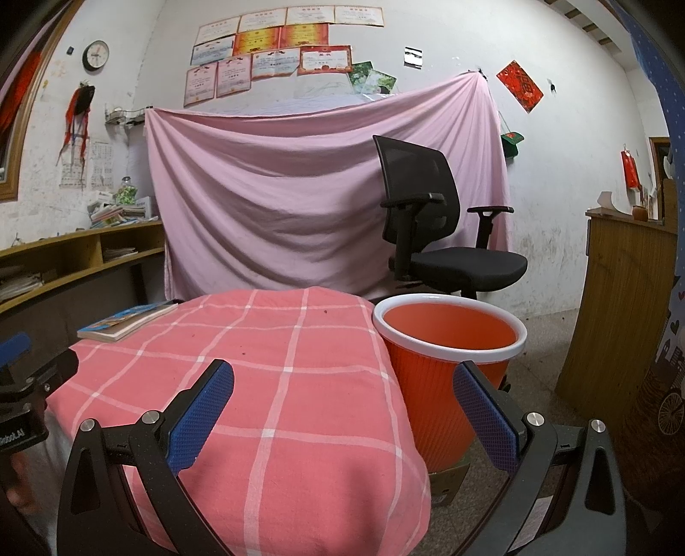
the point at (536, 176) distance to camera ... 1192 millimeters
hanging pink sheet (x, y) ... (299, 193)
distance the point at (304, 156) to the point at (521, 174) ... 1250 millimeters
distance camera to the black office chair ... 1140 millimeters
